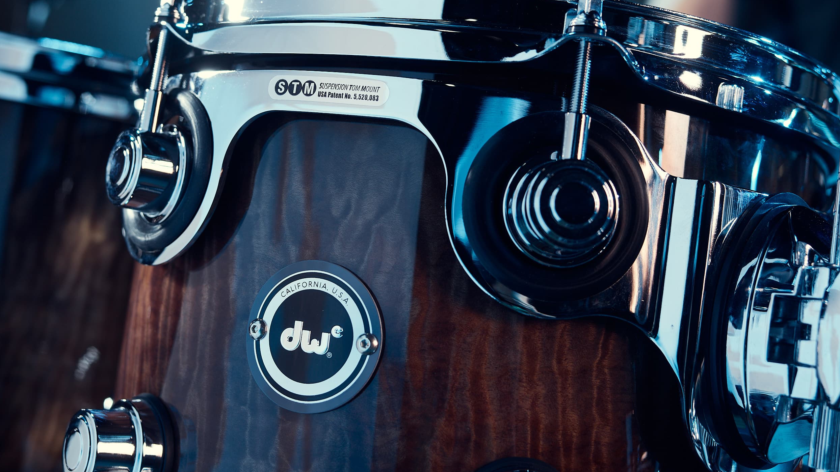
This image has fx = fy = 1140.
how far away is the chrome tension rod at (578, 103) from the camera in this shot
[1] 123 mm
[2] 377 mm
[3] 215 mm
[2] 377 mm
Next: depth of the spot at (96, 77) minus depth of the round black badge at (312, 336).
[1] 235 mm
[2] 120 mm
[1] 235 mm
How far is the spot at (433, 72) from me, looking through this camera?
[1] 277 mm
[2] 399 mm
[2] 399 mm
